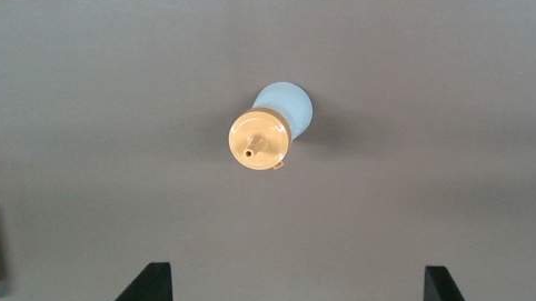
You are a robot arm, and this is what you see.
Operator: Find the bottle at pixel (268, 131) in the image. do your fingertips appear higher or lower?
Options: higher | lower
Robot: lower
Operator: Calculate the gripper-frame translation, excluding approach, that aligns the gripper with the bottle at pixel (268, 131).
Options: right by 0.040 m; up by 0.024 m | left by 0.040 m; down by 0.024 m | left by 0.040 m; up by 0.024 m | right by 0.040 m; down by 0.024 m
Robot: left by 0.040 m; up by 0.024 m
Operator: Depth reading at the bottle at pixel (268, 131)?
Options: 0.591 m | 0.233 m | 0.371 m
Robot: 0.371 m
